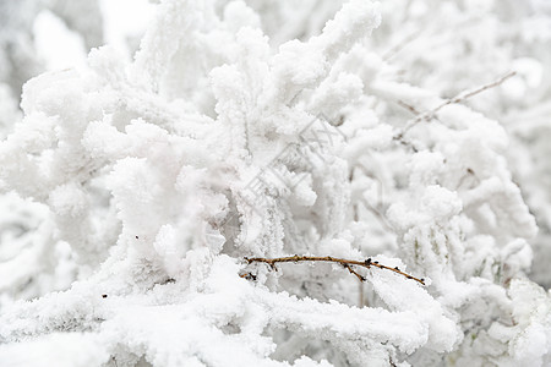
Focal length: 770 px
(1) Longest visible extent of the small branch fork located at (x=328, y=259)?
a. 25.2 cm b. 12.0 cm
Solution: b. 12.0 cm
